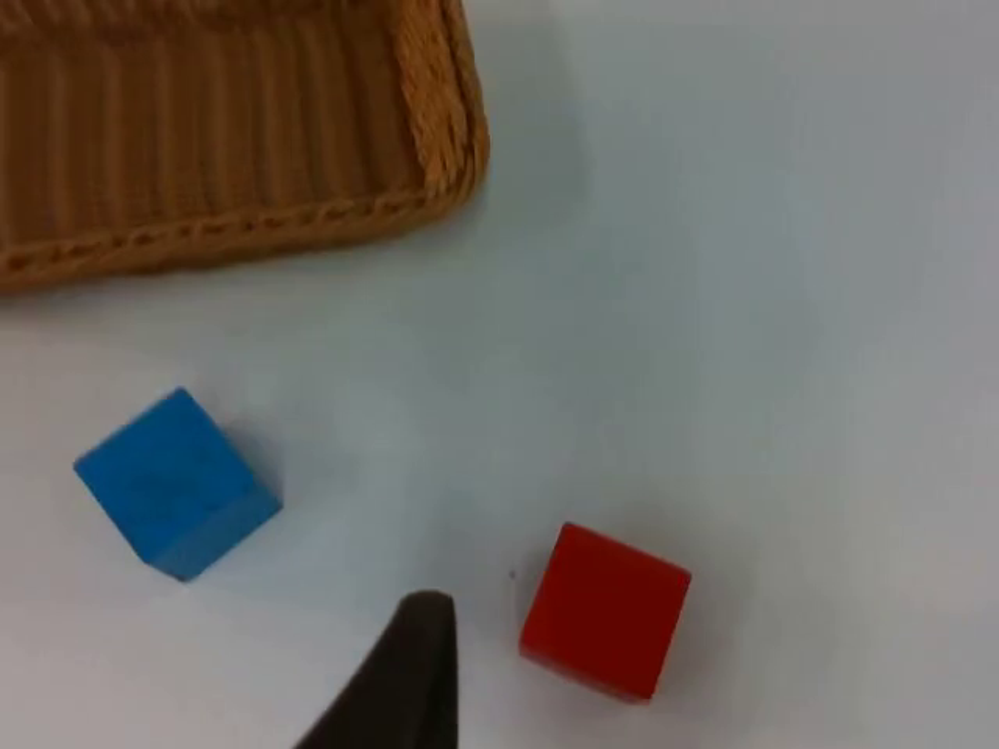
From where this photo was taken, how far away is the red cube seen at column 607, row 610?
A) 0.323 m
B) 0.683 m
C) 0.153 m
A)
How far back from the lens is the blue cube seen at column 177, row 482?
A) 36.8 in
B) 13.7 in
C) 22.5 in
B)
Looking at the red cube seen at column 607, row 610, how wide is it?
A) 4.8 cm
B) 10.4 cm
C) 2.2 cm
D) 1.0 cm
A)
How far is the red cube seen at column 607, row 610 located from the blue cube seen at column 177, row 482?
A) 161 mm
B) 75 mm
A)
